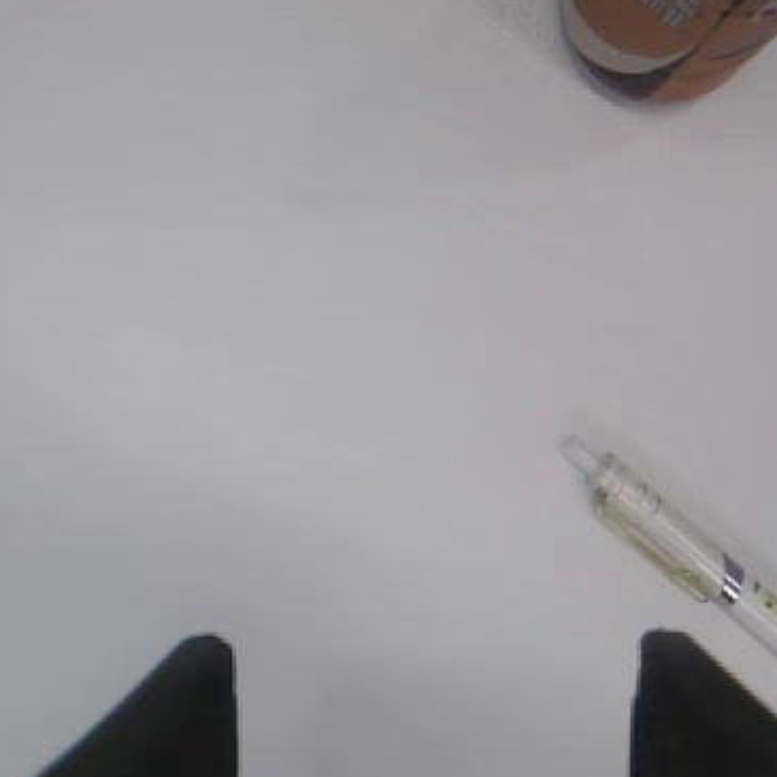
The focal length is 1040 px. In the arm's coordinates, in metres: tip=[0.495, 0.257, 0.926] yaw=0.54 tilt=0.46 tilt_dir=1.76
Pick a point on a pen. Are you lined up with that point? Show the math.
Pen: pixel (626, 505)
Going straight down, the gripper lands at: (327, 591)
Offset right in the picture ≈ 0.080 m
Offset up in the picture ≈ 0.023 m
Picture right, in the arm's axes = (cos(yaw), sin(yaw)) = (cos(0.54), sin(0.54)) = (0.858, 0.514)
Picture up, in the arm's axes = (-sin(yaw), cos(yaw)) = (-0.514, 0.858)
Move = offset right · picture right + offset up · picture up = 0.080 · (0.858, 0.514) + 0.023 · (-0.514, 0.858) = (0.057, 0.061) m
Goal = tip + move = (0.495, 0.257) + (0.057, 0.061) = (0.552, 0.318) m
Length of the move = √(0.057² + 0.061²) = 0.083 m
Lined up (within 0.02 m)? 0.083 ≥ 0.02, so no
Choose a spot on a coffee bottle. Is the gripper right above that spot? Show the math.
Coffee bottle: pixel (665, 26)
Going straight down, the gripper lands at: (327, 591)
Offset right in the picture ≈ 0.077 m
Offset up in the picture ≈ 0.139 m
Picture right, in the arm's axes = (cos(yaw), sin(yaw)) = (cos(0.54), sin(0.54)) = (0.858, 0.514)
Picture up, in the arm's axes = (-sin(yaw), cos(yaw)) = (-0.514, 0.858)
Move = offset right · picture right + offset up · picture up = 0.077 · (0.858, 0.514) + 0.139 · (-0.514, 0.858) = (-0.005, 0.159) m
Goal = tip + move = (0.495, 0.257) + (-0.005, 0.159) = (0.490, 0.416) m
Length of the move = √((-0.005)² + 0.159²) = 0.159 m
Lined up (within 0.02 m)? 0.159 ≥ 0.02, so no
